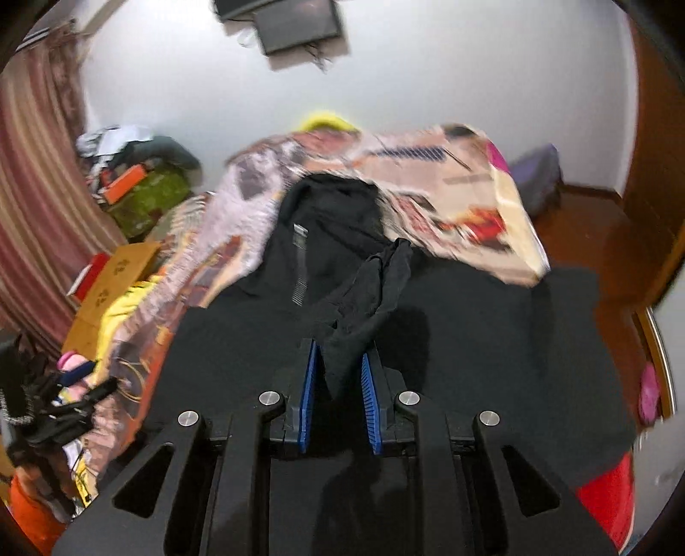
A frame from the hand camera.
Q: Please give distance of the spot at (137, 294) from the spot at (290, 252). I need it in cm. Answer in JSON.
A: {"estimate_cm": 41.3}
Q: How far is the spot at (279, 498) from the spot at (117, 286) (cm)? Answer in JSON.
A: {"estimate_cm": 83.3}
Q: how far between the spot at (516, 287) and the spot at (294, 279)
I need it in cm. Answer in JSON.
A: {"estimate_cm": 26.1}
Q: Estimate depth: the spot at (117, 286). I need it in cm. Answer in JSON.
A: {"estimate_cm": 63.6}
Q: Which is nearer to us in this shot, the spot at (279, 498) or the spot at (294, 279)? Answer in JSON.
A: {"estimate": "spot at (279, 498)"}
Q: Measure how much further back the spot at (216, 239) is relative to the spot at (290, 252). I need it in cm. Answer in JSON.
A: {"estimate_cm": 21.7}
Q: Work out how far the spot at (516, 287) is from the camera's viewpoint. I need it in cm. Answer in JSON.
A: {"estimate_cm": 21.7}
Q: What's the z-distance of the spot at (137, 294) from the camera (cm)? Answer in JSON.
A: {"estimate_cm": 47.8}
